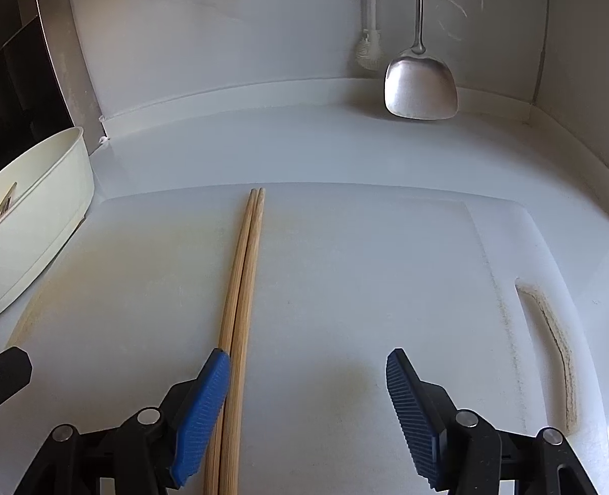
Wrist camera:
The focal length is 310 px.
distance from the surface at 240,178 to the surface at 327,195 is roughly 91 millimetres
The picture puts the surface at 223,94 at a depth of 430 millimetres.
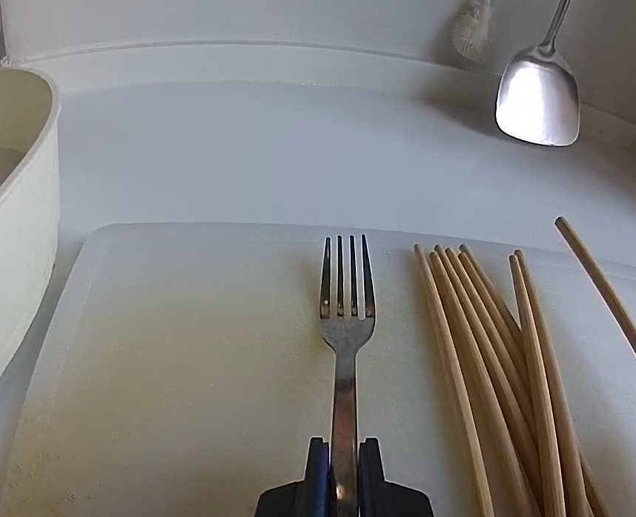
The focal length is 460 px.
distance from the surface at 620,512 to the surface at 408,279 is roughly 141 millimetres
The picture puts the surface at 159,152 at a depth of 293 millimetres.
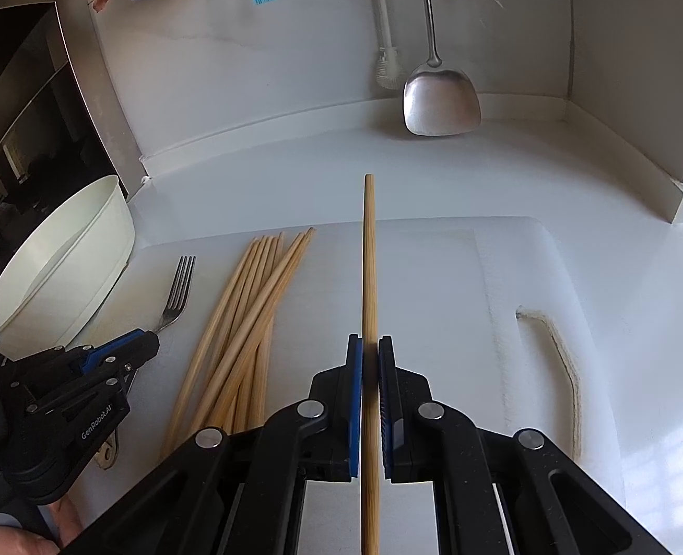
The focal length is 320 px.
distance from the surface at 560,273 to the surface at 197,39 is roughly 539 millimetres
The picture puts the surface at 224,335 at a depth of 192 millimetres.
